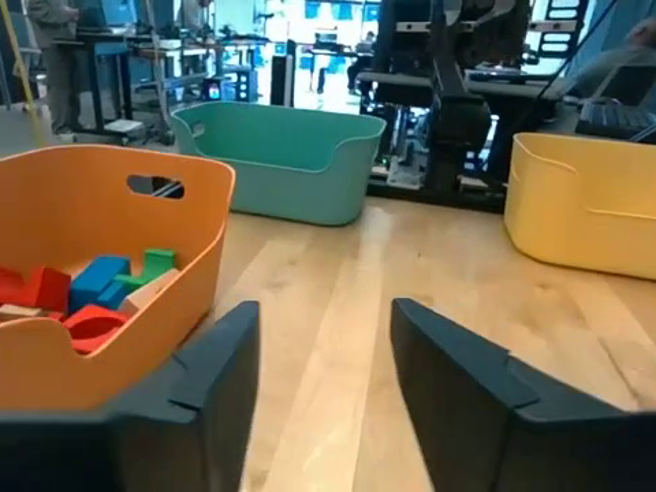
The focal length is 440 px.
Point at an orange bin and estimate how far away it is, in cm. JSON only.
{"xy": [44, 207], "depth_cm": 39.6}
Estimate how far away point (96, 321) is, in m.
0.317
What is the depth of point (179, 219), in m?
0.408
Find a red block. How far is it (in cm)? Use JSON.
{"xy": [2, 286], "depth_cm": 33.8}
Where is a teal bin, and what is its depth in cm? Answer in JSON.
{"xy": [299, 152], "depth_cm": 69.7}
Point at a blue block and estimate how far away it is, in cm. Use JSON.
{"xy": [105, 267], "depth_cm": 38.4}
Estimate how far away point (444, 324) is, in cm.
8.9
